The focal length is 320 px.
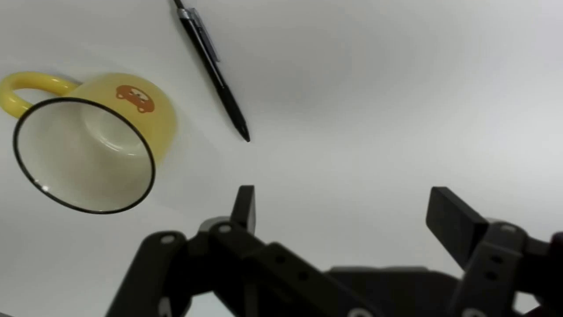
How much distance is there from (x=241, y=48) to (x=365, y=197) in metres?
0.209

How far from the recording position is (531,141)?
0.335 m

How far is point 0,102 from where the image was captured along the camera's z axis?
0.226 m

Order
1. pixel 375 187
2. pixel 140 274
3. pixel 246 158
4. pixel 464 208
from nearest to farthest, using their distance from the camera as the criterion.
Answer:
pixel 140 274 → pixel 464 208 → pixel 246 158 → pixel 375 187

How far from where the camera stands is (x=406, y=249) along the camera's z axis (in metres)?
0.412

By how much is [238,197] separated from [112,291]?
39.6cm

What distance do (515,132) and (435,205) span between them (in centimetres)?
24.6

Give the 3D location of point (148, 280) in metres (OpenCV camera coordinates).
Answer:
(-0.037, 0.033, 0.089)

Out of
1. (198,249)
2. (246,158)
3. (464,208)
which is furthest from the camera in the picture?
(246,158)

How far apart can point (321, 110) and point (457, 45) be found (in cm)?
13.1

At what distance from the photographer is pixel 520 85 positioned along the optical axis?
30.4 cm

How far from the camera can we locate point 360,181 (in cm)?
35.5

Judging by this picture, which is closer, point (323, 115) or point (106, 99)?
point (106, 99)

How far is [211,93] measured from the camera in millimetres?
299

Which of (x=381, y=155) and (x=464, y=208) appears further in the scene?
(x=381, y=155)

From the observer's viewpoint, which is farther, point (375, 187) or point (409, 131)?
point (375, 187)

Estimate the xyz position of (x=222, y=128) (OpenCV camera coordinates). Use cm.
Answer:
(-6.0, -3.1, 31.7)

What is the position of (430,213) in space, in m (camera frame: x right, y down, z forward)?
(0.072, 0.026, 0.159)

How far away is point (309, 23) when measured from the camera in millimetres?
271

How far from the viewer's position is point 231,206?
1.205 feet

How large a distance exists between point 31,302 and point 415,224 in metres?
0.521

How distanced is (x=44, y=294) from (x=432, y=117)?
0.533m

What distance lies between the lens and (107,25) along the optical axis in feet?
0.874
